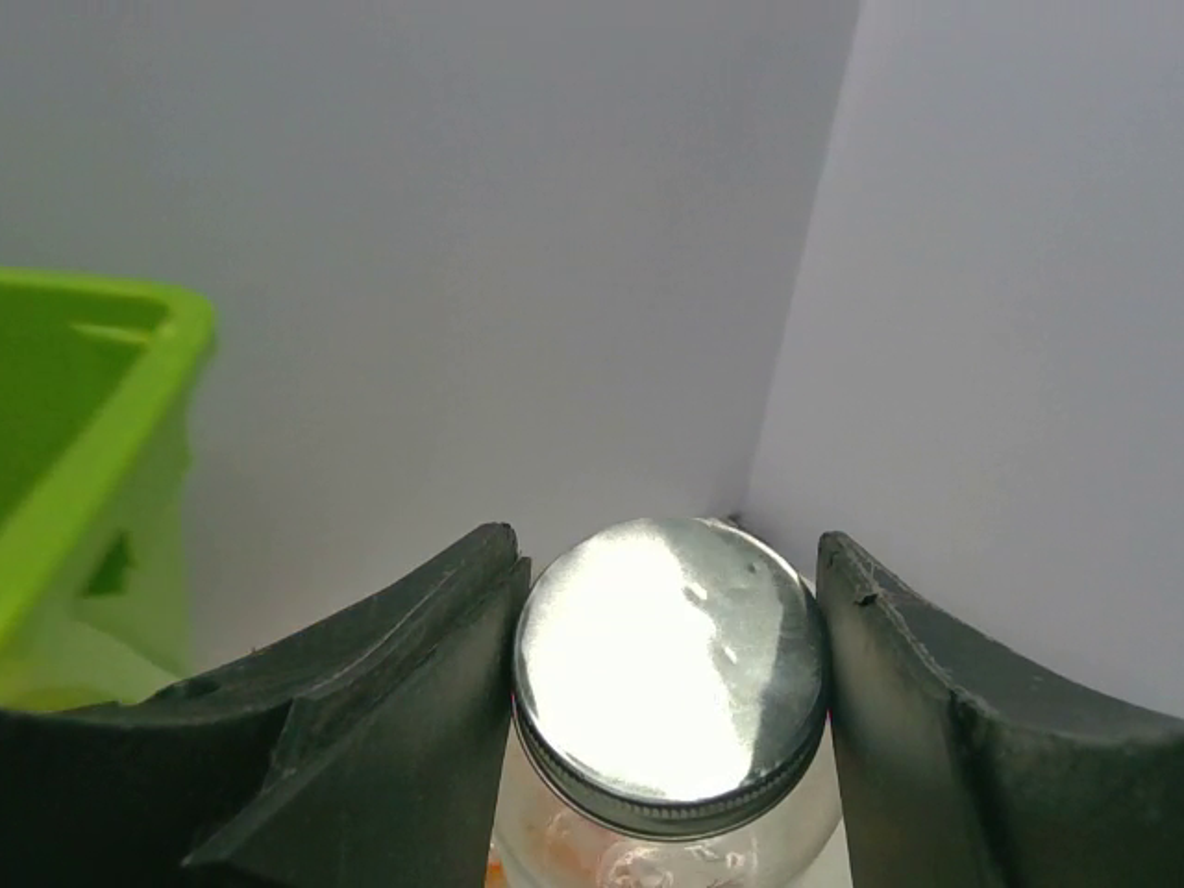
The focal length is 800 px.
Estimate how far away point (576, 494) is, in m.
0.83
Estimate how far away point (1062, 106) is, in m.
0.70
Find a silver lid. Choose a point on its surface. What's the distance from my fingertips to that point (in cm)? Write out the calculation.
Where the fingertips would meet: pixel (667, 545), depth: about 14.9 cm
Silver lid: pixel (668, 642), depth: about 12.8 cm
Ahead = object depth - fingertip depth = 12.8 - 14.9 = -2.1 cm
Right of the fingertips: about 0.1 cm
Down from the fingertips: about 1.3 cm
Distance = sqrt(ahead^2 + right^2 + down^2) = sqrt((-2.1)^2 + 0.1^2 + 1.3^2) = 2.5 cm
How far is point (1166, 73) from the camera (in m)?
0.64
